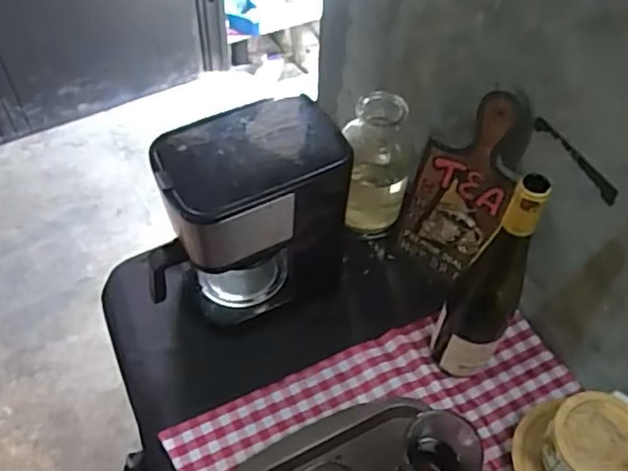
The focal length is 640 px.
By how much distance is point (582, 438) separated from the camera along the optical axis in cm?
64.6

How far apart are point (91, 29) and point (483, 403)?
1684 mm

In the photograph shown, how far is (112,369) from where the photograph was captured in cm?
155.7

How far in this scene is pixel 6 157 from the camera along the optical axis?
6.483ft

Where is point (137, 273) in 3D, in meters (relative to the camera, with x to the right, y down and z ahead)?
(-0.239, 0.051, 0.861)

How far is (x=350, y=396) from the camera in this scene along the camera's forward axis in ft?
2.547

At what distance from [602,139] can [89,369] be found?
4.326 feet

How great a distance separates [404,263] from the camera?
35.38 inches

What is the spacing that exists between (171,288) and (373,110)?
0.354 metres

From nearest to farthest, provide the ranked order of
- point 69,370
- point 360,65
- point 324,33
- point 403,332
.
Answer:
1. point 403,332
2. point 360,65
3. point 324,33
4. point 69,370

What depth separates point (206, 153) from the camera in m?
0.662

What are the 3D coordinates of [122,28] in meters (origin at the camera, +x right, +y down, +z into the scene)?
(-0.609, -0.659, 2.020)

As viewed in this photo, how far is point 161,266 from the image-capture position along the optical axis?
75.6 cm

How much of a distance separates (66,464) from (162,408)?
81.1cm

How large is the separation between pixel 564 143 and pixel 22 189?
1.669m

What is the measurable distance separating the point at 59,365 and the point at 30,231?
0.478 m

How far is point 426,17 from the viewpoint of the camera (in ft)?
2.862

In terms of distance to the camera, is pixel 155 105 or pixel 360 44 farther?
pixel 155 105

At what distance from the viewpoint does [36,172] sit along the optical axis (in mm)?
1923

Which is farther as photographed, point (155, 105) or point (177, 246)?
point (155, 105)

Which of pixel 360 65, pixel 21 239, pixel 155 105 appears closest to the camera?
pixel 360 65

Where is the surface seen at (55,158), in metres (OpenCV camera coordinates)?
(-0.801, -0.238, 1.971)

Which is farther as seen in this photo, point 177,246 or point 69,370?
point 69,370
